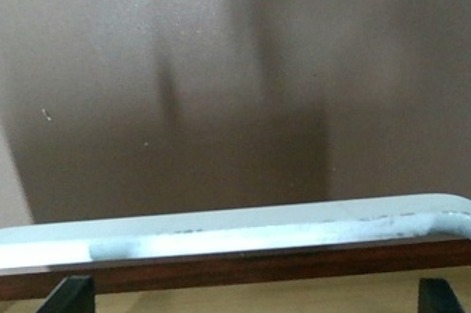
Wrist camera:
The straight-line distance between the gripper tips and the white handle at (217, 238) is 27 mm.
